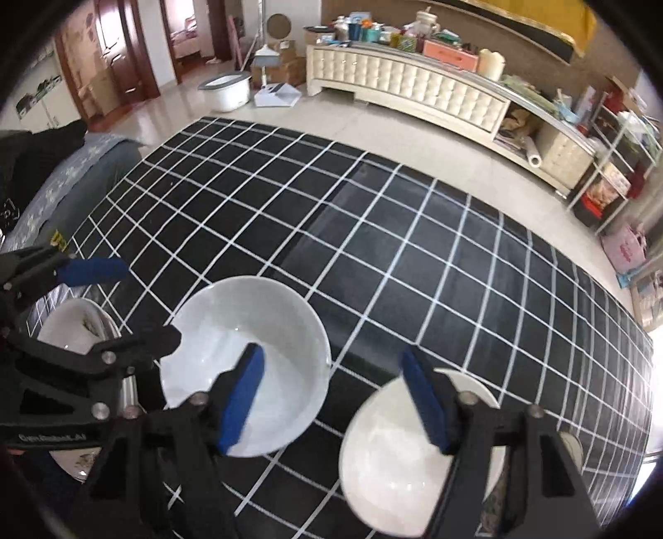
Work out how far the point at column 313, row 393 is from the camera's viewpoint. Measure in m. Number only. 0.136
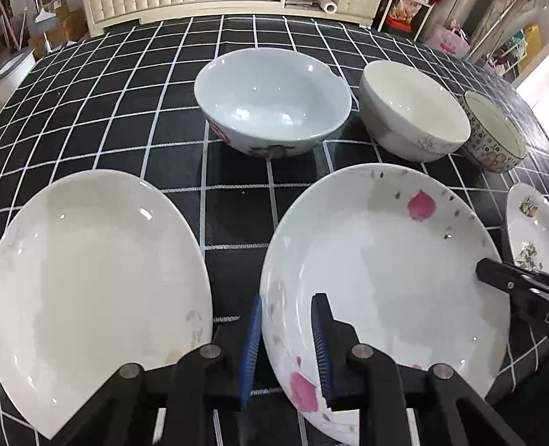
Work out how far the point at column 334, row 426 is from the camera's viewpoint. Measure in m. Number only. 0.101
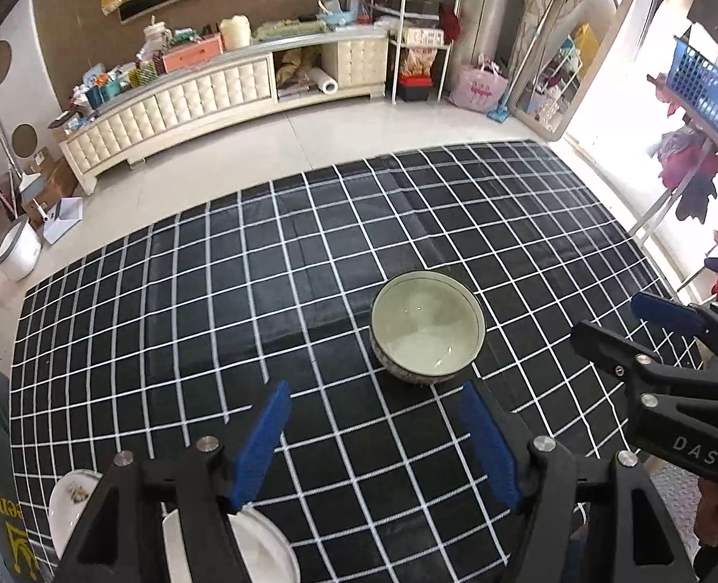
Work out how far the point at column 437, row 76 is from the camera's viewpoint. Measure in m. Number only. 1.405
